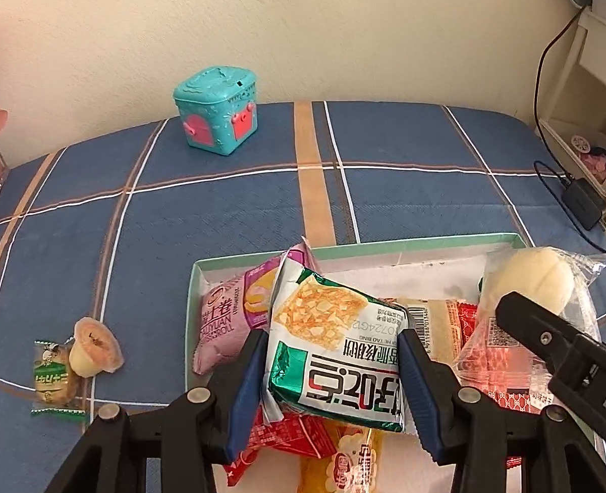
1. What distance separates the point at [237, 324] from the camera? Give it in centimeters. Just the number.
17.5
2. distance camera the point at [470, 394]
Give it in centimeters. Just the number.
6.9
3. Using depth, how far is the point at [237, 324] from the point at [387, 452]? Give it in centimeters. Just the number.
13.1
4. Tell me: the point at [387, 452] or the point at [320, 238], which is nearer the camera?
point at [387, 452]
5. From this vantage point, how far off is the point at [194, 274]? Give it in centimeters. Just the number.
21.9
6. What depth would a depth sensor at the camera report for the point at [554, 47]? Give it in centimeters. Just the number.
33.1
